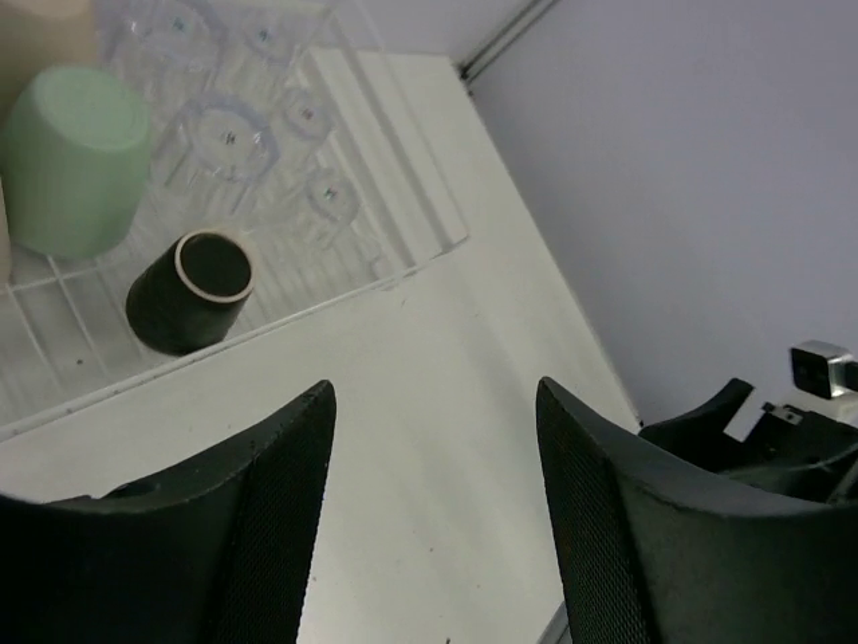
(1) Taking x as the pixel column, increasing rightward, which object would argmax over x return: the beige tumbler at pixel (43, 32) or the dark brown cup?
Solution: the dark brown cup
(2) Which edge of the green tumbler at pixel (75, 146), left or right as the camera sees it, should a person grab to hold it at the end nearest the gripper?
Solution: right
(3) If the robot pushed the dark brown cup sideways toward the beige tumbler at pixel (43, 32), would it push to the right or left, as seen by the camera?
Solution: left
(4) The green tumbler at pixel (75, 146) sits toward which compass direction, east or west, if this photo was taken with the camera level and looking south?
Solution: east
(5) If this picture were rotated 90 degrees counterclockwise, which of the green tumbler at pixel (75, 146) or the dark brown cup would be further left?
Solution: the green tumbler
